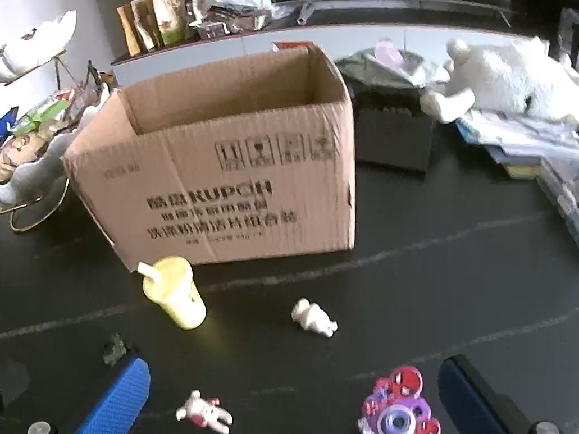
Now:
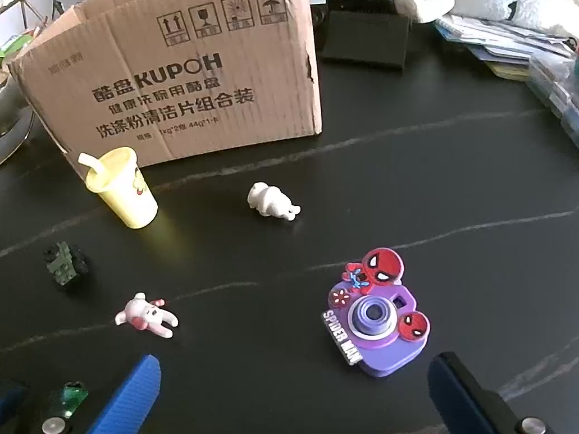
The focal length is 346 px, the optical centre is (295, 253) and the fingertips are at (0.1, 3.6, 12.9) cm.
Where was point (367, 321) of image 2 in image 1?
[392, 428]
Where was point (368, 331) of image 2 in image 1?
out of view
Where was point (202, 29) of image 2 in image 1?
[257, 159]
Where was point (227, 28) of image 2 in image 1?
[280, 161]
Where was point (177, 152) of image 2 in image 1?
[222, 256]
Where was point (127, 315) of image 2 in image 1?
[187, 412]
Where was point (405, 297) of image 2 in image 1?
[423, 407]
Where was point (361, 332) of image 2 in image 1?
out of view
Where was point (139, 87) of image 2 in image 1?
[192, 202]
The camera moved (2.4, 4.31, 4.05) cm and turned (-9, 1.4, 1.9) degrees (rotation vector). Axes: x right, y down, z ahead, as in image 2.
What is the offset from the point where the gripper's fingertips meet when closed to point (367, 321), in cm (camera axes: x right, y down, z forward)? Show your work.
Same point in image 1: (392, 428)
Lens distortion: too large to triangulate
Depth by eye ≈ 16.2 cm
Right of the camera = (x − centre x) × depth ÷ focal length = (367 − 295) × 16.2 ÷ 346 = 3.4 cm
Down from the camera = (y − centre y) × depth ÷ focal length = (321 − 253) × 16.2 ÷ 346 = 3.2 cm
Offset = (right, down, depth) − fingertips = (3.4, 3.2, 16.2) − (0.1, 3.6, 12.9) = (3.3, -0.4, 3.3) cm
Is that point where the fingertips would close? no
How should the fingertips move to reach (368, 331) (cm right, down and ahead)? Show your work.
Same point in image 1: out of view, so can't triangulate
Depth by eye ≈ 16.3 cm
Right of the camera = (x − centre x) × depth ÷ focal length = (368 − 295) × 16.3 ÷ 346 = 3.4 cm
Down from the camera = (y − centre y) × depth ÷ focal length = (331 − 253) × 16.3 ÷ 346 = 3.7 cm
Offset = (right, down, depth) − fingertips = (3.4, 3.7, 16.3) − (0.1, 3.6, 12.9) = (3.3, 0.1, 3.4) cm
Is that point where the fingertips would close? no
